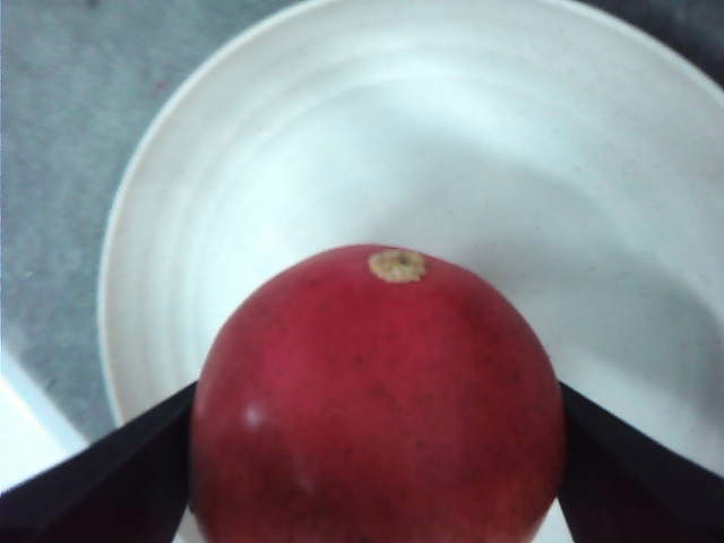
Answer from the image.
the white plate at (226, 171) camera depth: 16 centimetres
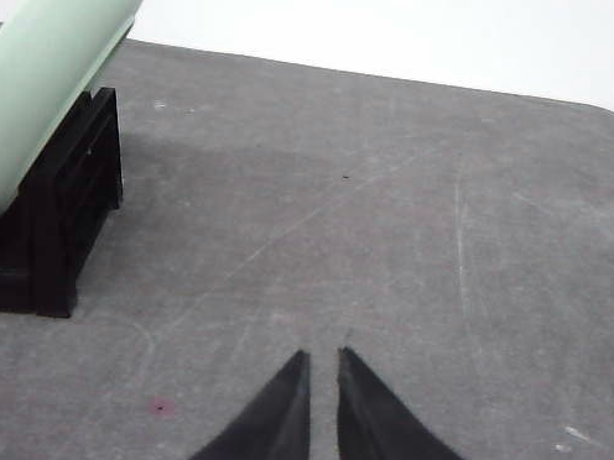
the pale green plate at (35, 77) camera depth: 21 centimetres
